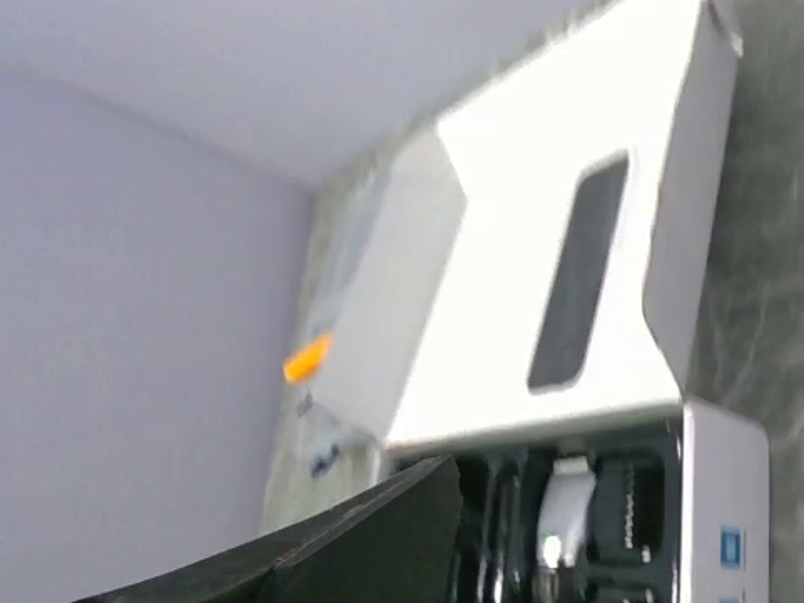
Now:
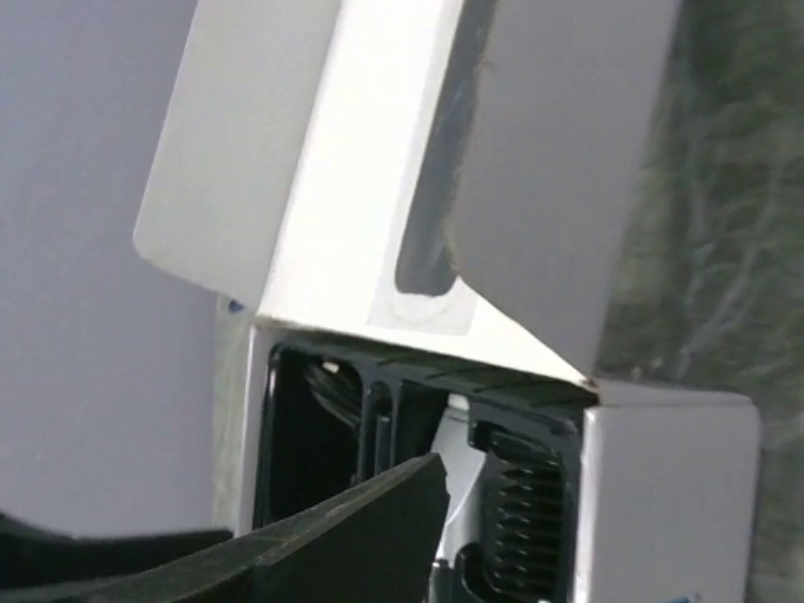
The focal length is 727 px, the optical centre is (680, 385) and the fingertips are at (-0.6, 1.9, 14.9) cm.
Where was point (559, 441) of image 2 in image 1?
[659, 443]
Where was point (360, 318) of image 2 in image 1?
[492, 418]
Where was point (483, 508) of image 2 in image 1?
[599, 512]
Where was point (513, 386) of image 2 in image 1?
[625, 423]
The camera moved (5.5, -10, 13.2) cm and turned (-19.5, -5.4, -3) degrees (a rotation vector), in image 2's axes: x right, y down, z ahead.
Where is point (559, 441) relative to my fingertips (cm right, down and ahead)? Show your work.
In image 1: (659, 443)
Lens distortion: small
Corrected for the turn = (659, 443) rotated by (19.5, 5.4, 3) degrees = (732, 191)
Shift in y = 191 - 441 = -250 px
Pixels from centre = 191 - 385 = -194 px
Depth = (focal length · move down - pixels from centre · move ahead) / shift = (727 · (-10) - (-194) · 13.2) / (-250) = (-7270 - (-2560.8)) / (-250) = -4709.2 / (-250) = 18.8 cm
Right of the camera = (x - centre x) · depth / focal length = (559 - 680) · 18.8 / 727 = -3.1 cm
Down from the camera = (y - centre y) · depth / focal length = (441 - 385) · 18.8 / 727 = 1.4 cm
From the fingertips = (right, down, depth) - fingertips = (-3.1, 1.4, 18.8) - (-0.6, 1.9, 14.9) = (-2.5, -0.5, 3.9) cm
Between the fingers? no
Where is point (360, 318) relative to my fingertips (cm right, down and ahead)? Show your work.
In image 1: (492, 418)
Lens distortion: small
Corrected for the turn = (492, 418) rotated by (19.5, 5.4, 3) degrees = (562, 157)
Shift in x = 562 - 360 = 202 px
Pixels from centre = 562 - 680 = -118 px
Depth = (focal length · move right - pixels from centre · move ahead) / shift = (727 · 5.5 - (-118) · 13.2) / 202 = (3998.5 - (-1557.6)) / 202 = 5556.1 / 202 = 27.5 cm
Right of the camera = (x - centre x) · depth / focal length = (360 - 680) · 27.5 / 727 = -12.1 cm
Down from the camera = (y - centre y) · depth / focal length = (318 - 385) · 27.5 / 727 = -2.5 cm
From the fingertips = (right, down, depth) - fingertips = (-12.1, -2.5, 27.5) - (-0.6, 1.9, 14.9) = (-11.5, -4.4, 12.6) cm
Between the fingers? no
